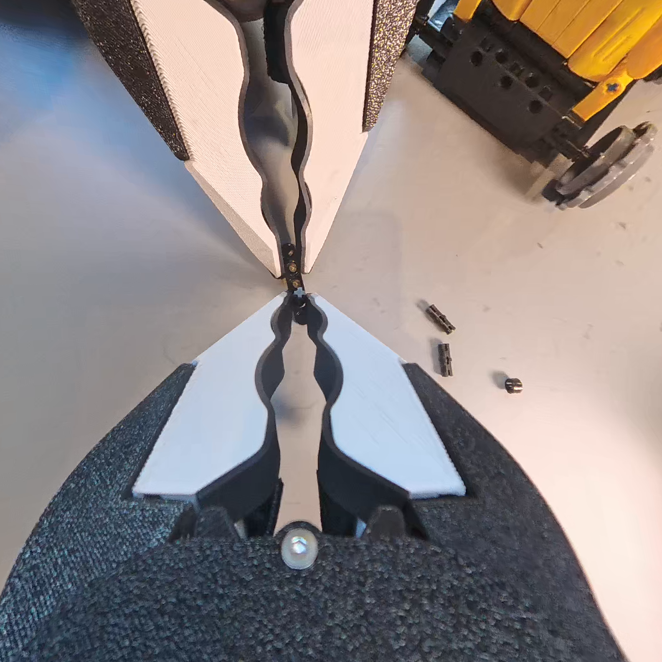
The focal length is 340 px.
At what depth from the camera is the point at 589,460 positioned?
0.177 metres

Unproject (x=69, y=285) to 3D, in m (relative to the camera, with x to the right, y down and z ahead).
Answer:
(-0.129, -0.023, 0.154)

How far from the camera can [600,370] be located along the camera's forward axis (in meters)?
0.179

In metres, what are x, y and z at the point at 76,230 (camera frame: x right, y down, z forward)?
(-0.126, -0.050, 0.155)

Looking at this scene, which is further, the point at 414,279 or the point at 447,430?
the point at 414,279

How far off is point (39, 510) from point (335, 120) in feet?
0.698

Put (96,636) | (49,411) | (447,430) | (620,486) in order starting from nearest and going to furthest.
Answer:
(96,636) < (447,430) < (49,411) < (620,486)

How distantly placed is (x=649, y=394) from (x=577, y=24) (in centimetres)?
16.5

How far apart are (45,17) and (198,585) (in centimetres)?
25.6

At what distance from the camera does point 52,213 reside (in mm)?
154

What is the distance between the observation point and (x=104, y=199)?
15.7 centimetres

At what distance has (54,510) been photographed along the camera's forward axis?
5.6cm

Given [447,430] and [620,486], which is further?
[620,486]

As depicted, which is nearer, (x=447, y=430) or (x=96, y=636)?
(x=96, y=636)

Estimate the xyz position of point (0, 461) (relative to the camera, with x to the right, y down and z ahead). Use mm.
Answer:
(-159, 62, 147)

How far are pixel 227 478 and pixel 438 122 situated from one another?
0.624 feet

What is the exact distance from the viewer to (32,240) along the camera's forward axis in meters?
0.153

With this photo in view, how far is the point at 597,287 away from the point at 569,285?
0.048ft

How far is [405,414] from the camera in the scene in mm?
81

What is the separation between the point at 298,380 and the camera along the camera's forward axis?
16.4 cm

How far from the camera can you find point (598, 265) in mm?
181

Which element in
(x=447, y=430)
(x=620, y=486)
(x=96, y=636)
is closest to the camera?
(x=96, y=636)

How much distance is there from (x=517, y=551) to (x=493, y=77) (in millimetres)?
176
